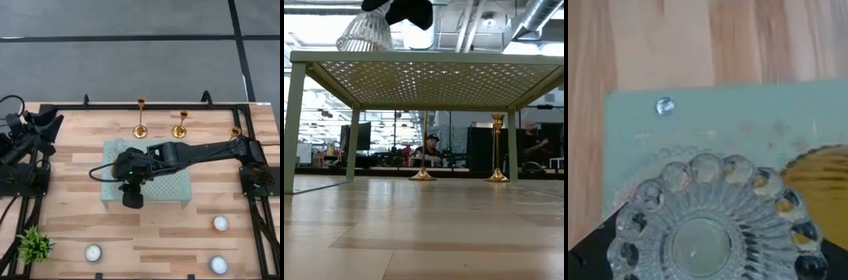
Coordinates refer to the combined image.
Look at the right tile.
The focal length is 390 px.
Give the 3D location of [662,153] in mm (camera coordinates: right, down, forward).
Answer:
(-21, 6, 175)

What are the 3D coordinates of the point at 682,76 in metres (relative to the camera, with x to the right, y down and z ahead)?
(-0.025, -0.059, 0.361)

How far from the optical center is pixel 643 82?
14.11 inches

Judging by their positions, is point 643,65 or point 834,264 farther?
point 643,65

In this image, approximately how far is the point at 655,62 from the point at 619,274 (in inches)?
12.45

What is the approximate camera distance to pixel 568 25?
377 millimetres

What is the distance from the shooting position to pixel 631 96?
18.5 centimetres

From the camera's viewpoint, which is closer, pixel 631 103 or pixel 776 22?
pixel 631 103

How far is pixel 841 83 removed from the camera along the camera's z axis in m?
0.19

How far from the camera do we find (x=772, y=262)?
7.3 cm

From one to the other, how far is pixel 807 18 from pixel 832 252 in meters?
0.34

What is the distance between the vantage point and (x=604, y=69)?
36.2cm

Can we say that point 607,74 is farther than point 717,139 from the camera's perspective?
Yes

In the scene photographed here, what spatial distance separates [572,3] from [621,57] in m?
0.09

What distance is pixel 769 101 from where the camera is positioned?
0.18m

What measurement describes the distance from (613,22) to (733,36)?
0.390 feet

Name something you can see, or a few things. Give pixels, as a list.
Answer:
- clear ribbed glass cup (717, 250)

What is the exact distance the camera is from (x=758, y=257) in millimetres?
74
